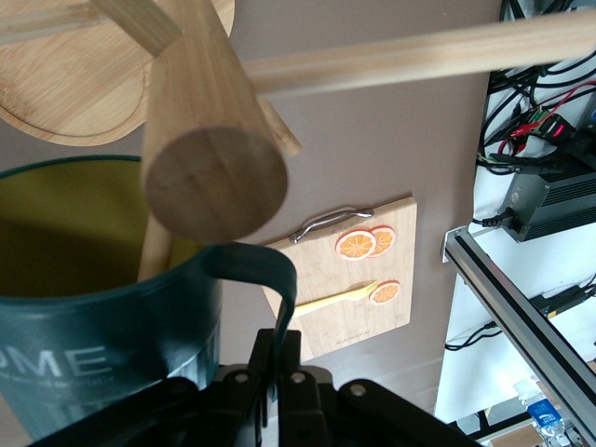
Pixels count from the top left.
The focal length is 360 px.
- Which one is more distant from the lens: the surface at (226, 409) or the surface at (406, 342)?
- the surface at (406, 342)
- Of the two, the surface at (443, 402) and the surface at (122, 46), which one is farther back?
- the surface at (443, 402)
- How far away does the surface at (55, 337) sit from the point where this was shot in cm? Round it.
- 9 centimeters
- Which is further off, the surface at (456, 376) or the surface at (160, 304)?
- the surface at (456, 376)
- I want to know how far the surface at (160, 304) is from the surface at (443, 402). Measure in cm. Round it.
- 138 centimeters
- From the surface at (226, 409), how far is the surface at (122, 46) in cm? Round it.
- 29 centimeters
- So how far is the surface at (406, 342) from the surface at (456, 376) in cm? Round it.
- 40 centimeters
